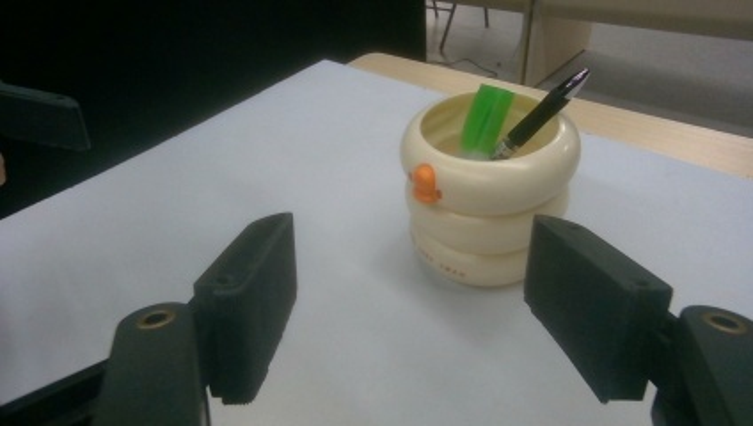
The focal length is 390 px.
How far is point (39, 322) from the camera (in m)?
0.289
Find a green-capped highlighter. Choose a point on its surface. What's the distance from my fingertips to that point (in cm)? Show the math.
Where the fingertips would meet: at (406, 235), depth ~ 11.2 cm
Green-capped highlighter: at (492, 100), depth ~ 23.4 cm
Forward = object depth - fingertip depth = 23.4 - 11.2 = 12.2 cm
Right of the fingertips ~ 6.2 cm
Down from the fingertips ~ -7.5 cm
Straight-line distance = sqrt(forward**2 + right**2 + down**2) = sqrt(12.2**2 + 6.2**2 + (-7.5)**2) = 15.6 cm
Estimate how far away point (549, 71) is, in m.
1.854
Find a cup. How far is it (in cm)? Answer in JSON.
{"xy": [475, 199], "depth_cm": 20.0}
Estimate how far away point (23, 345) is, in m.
0.276
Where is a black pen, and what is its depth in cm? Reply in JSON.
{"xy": [563, 93], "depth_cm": 20.7}
